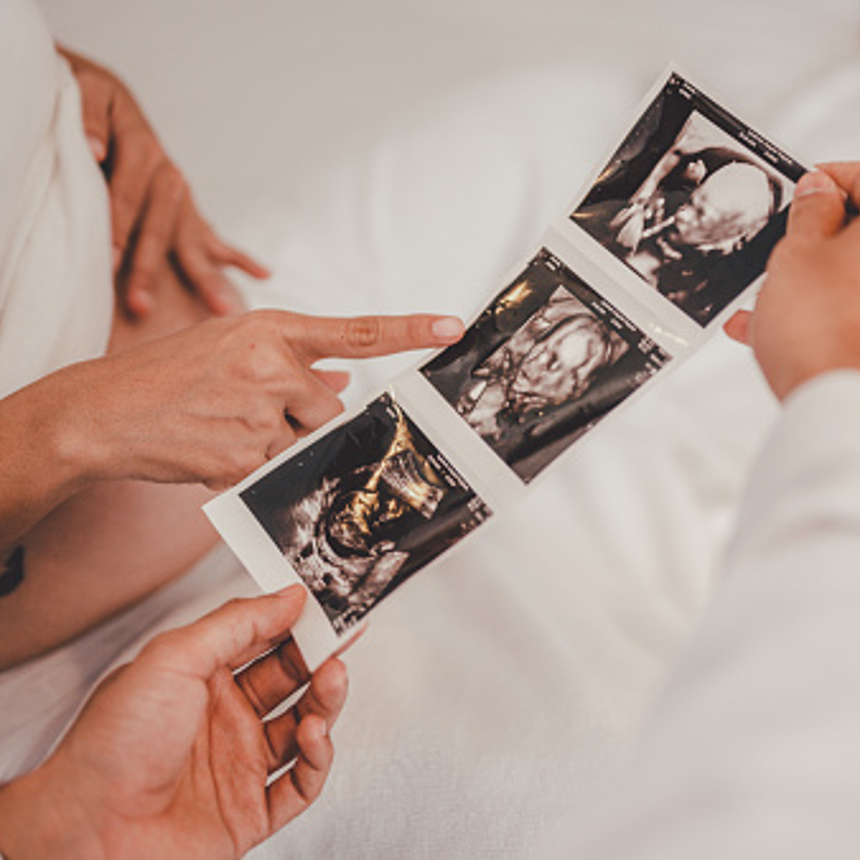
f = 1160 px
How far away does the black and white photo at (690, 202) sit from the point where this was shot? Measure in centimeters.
49.2 centimeters.
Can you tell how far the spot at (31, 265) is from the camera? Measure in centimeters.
52.4 centimeters or so.
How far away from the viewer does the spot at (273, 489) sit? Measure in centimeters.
That's 47.2 centimeters.
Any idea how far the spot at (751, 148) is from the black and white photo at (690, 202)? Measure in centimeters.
Around 3.4 centimeters, point to point.
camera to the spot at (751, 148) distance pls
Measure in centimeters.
49.1 centimeters, roughly.
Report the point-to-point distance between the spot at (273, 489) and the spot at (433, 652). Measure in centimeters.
About 10.2 centimeters apart.
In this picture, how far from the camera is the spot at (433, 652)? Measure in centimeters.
About 51.0 centimeters.
